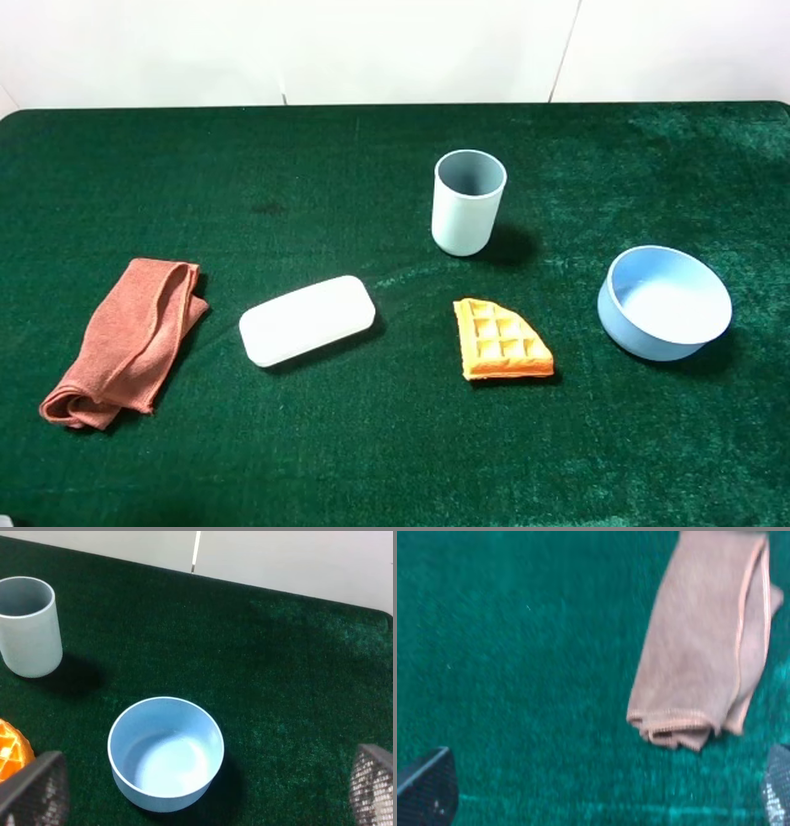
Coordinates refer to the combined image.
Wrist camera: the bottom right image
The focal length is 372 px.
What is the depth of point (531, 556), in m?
0.33
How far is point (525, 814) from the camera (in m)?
0.30
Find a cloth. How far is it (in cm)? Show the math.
Location: (704, 654)
Endpoints: (649, 622), (766, 653)
Span in pixels = sqrt((766 - 649)**2 + (653 - 622)**2) = 121 px
Actual span ~ 9.8 cm
Distance = focal length * actual span / span in pixels = 372 * 9.8 / 121 = 30.1 cm
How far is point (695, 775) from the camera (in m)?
0.31
